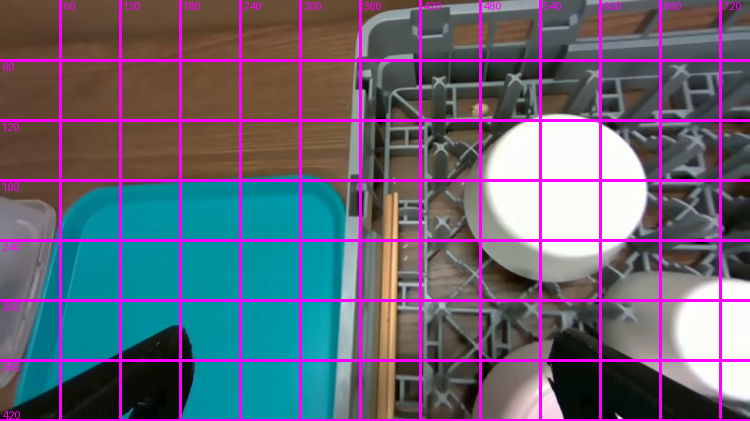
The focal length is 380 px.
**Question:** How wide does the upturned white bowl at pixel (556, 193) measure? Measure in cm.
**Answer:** Around 10.0 cm.

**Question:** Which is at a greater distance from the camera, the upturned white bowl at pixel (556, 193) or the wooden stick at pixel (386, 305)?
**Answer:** The wooden stick.

